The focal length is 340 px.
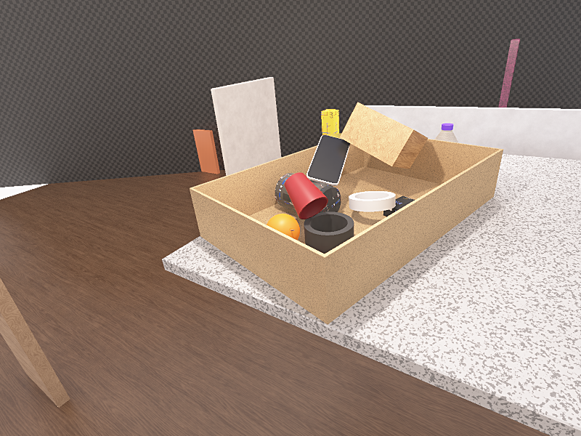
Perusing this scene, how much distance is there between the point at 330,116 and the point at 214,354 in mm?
1229

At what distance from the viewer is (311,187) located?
2.203 ft

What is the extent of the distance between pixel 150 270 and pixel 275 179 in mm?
1787

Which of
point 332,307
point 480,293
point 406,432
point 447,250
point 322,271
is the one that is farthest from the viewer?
point 406,432

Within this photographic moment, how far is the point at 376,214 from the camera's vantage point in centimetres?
80.2

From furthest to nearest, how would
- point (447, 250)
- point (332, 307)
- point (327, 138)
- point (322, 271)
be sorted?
point (327, 138) → point (447, 250) → point (332, 307) → point (322, 271)

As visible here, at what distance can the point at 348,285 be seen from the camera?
1.689ft

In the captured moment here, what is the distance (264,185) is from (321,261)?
0.43 m

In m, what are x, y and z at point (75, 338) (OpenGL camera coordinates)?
(-1.148, -0.643, -1.818)

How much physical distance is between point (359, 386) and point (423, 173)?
95.9 centimetres

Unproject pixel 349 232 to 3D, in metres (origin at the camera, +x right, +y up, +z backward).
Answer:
(0.114, -0.029, -0.657)

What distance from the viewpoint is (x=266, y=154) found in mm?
2515

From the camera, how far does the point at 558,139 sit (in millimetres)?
1058

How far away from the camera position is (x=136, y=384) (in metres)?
1.53

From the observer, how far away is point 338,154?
821mm

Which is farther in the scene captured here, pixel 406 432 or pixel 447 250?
pixel 406 432

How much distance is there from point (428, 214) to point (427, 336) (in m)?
0.24

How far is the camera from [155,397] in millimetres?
1463

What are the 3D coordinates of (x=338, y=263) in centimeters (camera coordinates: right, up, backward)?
(6.8, -6.4, -47.9)

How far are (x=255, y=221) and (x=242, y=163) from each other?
1.81 meters

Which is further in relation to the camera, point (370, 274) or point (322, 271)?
point (370, 274)

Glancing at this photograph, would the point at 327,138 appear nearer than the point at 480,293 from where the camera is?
No

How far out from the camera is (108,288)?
7.208ft
